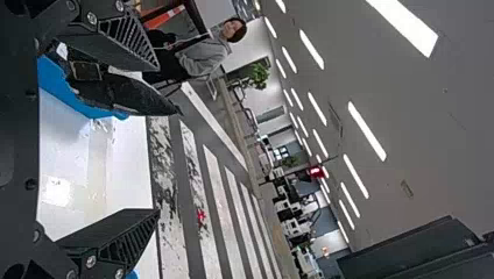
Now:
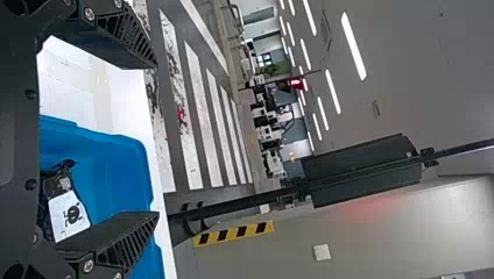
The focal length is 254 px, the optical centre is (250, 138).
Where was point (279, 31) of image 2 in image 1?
[291, 126]
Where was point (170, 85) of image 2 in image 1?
[189, 187]
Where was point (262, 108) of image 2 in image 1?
[285, 201]
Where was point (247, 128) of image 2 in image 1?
[272, 224]
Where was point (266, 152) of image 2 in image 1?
[295, 250]
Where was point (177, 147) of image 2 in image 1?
[197, 254]
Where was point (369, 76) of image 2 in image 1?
[389, 156]
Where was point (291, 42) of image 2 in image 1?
[305, 133]
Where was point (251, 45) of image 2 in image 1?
[266, 141]
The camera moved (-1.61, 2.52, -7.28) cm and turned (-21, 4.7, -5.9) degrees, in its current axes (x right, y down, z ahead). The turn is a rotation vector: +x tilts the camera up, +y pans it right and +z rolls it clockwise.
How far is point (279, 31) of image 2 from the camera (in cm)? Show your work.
In image 1: (291, 126)
Lens distortion: small
Corrected for the turn = (291, 126) rotated by (21, -4.7, 5.9) degrees = (278, 31)
Parallax in x = 278 - 279 = -1 px, too small to triangulate
Depth by eye ≈ 774.7 cm
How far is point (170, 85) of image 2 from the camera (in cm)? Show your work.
In image 1: (189, 187)
Lens distortion: small
Corrected for the turn = (189, 187) rotated by (21, -4.7, 5.9) degrees = (166, 85)
Parallax in x = 166 - 170 = -4 px, too small to triangulate
Depth by eye ≈ 287.2 cm
